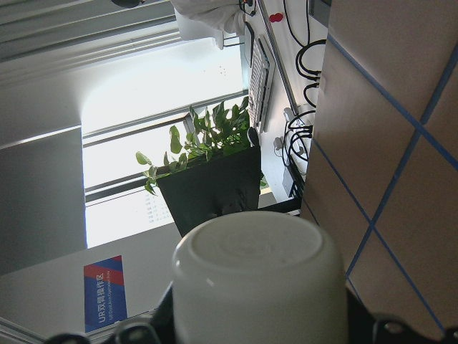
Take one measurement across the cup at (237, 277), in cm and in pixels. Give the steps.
Physical size ≈ 5.8 cm
Edge pixels: (173, 277), (343, 277)
Size in pixels = 343 − 173 = 170 px
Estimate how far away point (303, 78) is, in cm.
87.2
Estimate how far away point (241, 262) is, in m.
0.103
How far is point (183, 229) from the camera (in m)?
1.183
